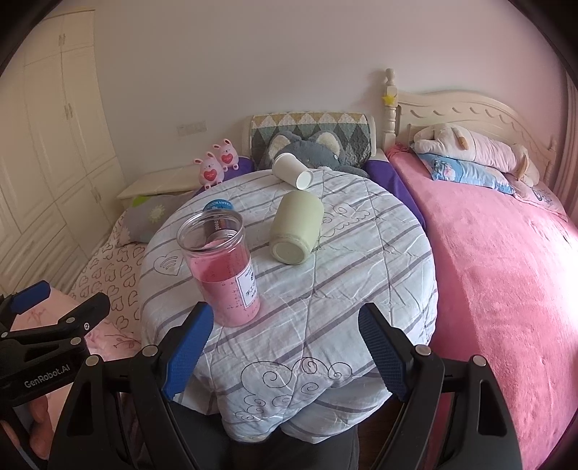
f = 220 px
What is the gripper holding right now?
The gripper isn't holding anything; its fingers are open and empty.
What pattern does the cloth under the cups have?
Stripes with curly cloud-like outlines
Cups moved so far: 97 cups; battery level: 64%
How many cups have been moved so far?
97 cups
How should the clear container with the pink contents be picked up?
Grip it gently around the sides and keep it upright so nothing inside falls out.
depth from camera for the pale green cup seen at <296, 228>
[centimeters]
31 cm.
